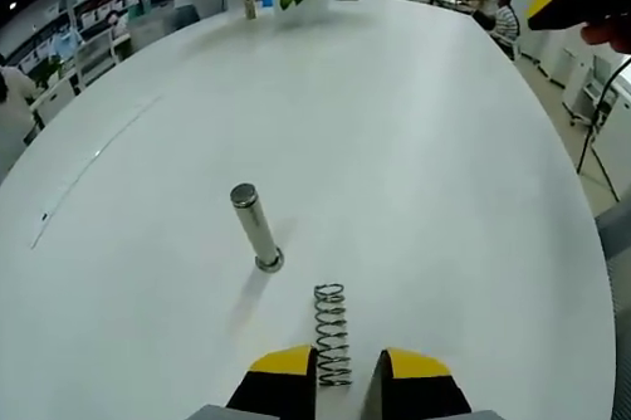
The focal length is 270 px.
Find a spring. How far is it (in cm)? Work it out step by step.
Pixel: (329, 331)
Endpoints: (315, 336), (348, 333)
Span in the image = √((348 - 315)² + (336 - 333)²) = 33 px
True span ≈ 1.7 cm
Depth = focal length × true span / span in the image = 270 × 1.7 / 33 = 13.9 cm
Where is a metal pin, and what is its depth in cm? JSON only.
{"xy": [257, 228], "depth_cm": 11.7}
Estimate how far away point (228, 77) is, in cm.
30.1
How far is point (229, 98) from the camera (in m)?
0.26
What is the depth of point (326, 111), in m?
0.24
